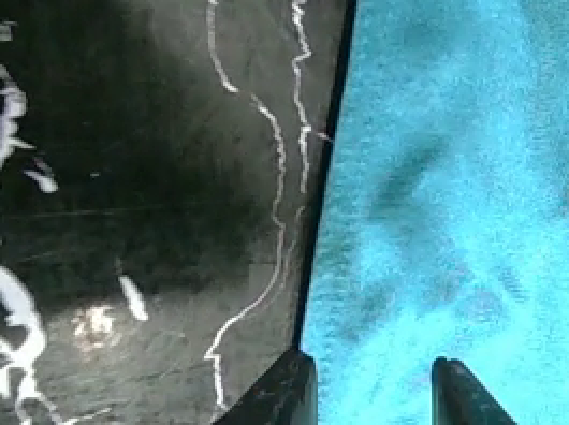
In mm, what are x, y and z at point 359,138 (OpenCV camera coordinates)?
(15, -14, 160)

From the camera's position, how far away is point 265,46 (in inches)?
5.76

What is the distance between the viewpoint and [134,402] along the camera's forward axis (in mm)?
165

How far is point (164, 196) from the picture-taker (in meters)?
0.150

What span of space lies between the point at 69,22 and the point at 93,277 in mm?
44

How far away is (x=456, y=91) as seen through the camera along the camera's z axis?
165 mm

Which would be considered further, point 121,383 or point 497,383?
point 497,383

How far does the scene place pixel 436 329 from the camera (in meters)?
0.187

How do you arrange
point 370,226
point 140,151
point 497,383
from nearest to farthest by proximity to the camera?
point 140,151, point 370,226, point 497,383

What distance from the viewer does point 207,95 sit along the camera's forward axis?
14.6cm

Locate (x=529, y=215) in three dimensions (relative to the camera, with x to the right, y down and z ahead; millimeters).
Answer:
(55, 1, 185)

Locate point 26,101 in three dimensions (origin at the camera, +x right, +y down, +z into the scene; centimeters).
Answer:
(-3.9, -1.7, 13.5)

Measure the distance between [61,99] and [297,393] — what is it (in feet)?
0.193

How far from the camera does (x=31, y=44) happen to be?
13.2cm

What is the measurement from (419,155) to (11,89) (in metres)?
0.076

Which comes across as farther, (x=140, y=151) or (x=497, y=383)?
(x=497, y=383)

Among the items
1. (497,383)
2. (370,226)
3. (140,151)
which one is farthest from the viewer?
(497,383)

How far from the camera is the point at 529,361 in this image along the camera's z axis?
20.3cm

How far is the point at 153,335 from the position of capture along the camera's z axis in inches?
6.32

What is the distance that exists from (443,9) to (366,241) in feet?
0.156

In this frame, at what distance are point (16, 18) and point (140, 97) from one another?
0.86 inches

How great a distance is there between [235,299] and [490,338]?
67mm

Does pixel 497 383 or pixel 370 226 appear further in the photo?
pixel 497 383
